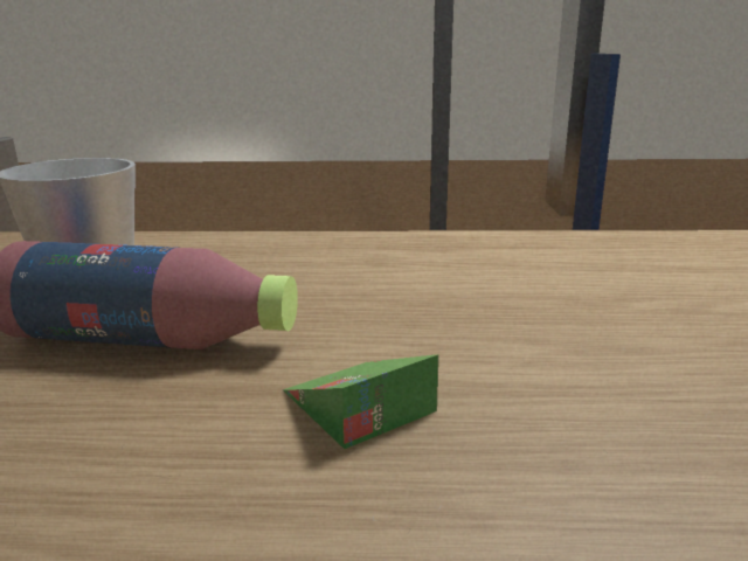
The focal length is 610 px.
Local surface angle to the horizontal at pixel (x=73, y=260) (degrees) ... 28
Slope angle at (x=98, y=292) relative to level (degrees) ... 66
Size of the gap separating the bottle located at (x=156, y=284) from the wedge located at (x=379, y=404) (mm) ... 33
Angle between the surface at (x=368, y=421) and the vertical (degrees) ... 0
